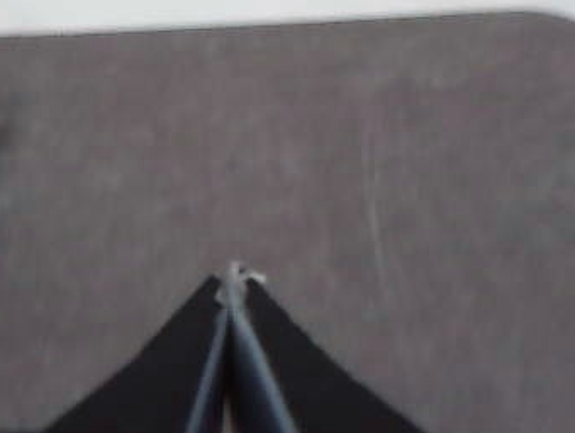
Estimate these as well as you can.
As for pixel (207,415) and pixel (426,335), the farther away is pixel (426,335).
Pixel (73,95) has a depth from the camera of 61.4 cm.
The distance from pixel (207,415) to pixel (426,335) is 30.0 cm.
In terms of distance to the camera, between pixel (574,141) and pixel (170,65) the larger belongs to pixel (170,65).
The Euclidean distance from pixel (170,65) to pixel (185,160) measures 17.5 cm.
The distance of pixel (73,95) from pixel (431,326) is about 36.5 cm.
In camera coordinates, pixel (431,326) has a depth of 39.4 cm.
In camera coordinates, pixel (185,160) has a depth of 52.9 cm.
